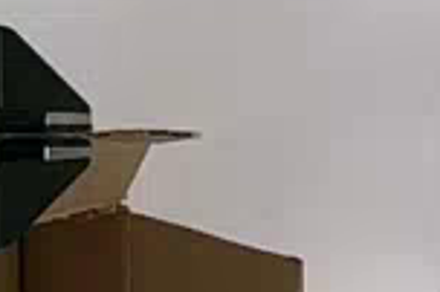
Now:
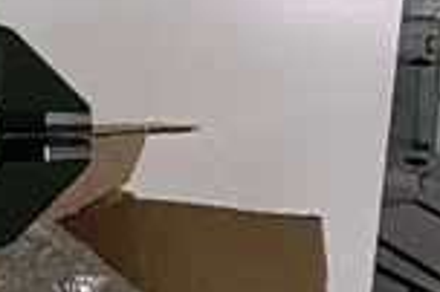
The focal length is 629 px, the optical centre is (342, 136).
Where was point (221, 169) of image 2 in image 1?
[311, 95]
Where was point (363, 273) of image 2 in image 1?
out of view
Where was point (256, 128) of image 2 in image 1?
[342, 56]
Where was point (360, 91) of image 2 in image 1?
out of view
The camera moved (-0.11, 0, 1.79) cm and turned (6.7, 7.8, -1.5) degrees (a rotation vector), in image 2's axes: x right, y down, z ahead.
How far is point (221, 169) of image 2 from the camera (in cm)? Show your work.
In image 1: (311, 95)
Lens distortion: small
Corrected for the turn = (311, 95) rotated by (-6.7, -7.8, 1.5) degrees = (224, 167)
Shift in x = 224 - 221 = 3 px, too small to triangulate
Depth by eye ≈ 40.8 cm
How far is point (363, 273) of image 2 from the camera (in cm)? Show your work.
In image 1: out of view, so can't triangulate
Depth by eye ≈ 57.4 cm
